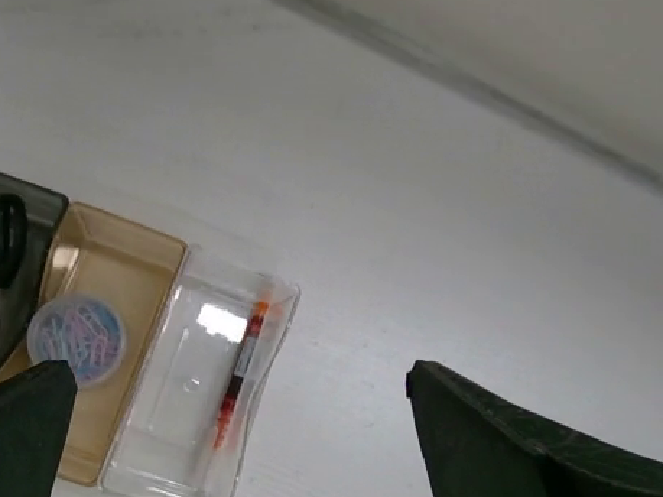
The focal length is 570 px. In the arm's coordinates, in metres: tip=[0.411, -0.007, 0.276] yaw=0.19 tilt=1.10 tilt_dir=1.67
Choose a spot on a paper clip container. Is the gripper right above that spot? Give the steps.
Paper clip container: at (83, 338)
Where the gripper would land: (189, 406)
Offset right in the image: about -0.070 m
Offset up in the image: about 0.041 m
Image right, in the arm's axes = (cos(yaw), sin(yaw)) = (cos(0.19), sin(0.19)) = (0.982, 0.189)
Image up, in the arm's axes = (-sin(yaw), cos(yaw)) = (-0.189, 0.982)
Move = offset right * image right + offset up * image up = -0.070 * (0.982, 0.189) + 0.041 * (-0.189, 0.982) = (-0.076, 0.027) m
Goal = tip + move = (0.411, -0.007) + (-0.076, 0.027) = (0.335, 0.020) m
Length of the move = sqrt((-0.076)^2 + 0.027^2) = 0.081 m
Lined up (within 0.02 m)? 0.081 >= 0.02, so no
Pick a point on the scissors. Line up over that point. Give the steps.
Scissors: at (0, 239)
Where the gripper would land: (189, 406)
Offset right in the image: about -0.126 m
Offset up in the image: about 0.106 m
Image right, in the arm's axes = (cos(yaw), sin(yaw)) = (cos(0.19), sin(0.19)) = (0.982, 0.189)
Image up, in the arm's axes = (-sin(yaw), cos(yaw)) = (-0.189, 0.982)
Move = offset right * image right + offset up * image up = -0.126 * (0.982, 0.189) + 0.106 * (-0.189, 0.982) = (-0.144, 0.080) m
Goal = tip + move = (0.411, -0.007) + (-0.144, 0.080) = (0.267, 0.073) m
Length of the move = sqrt((-0.144)^2 + 0.080^2) = 0.165 m
Lined up already (within 0.02 m)? 0.165 >= 0.02, so no
